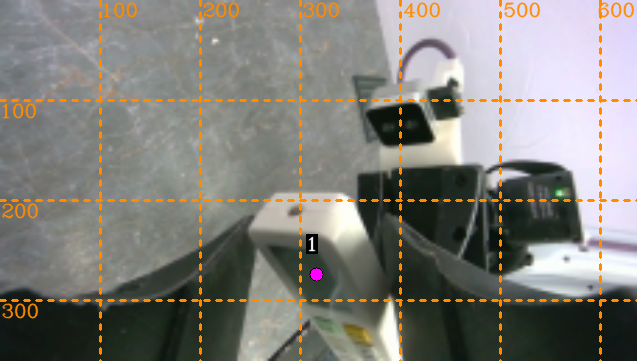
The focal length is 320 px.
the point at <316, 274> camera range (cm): 11.8
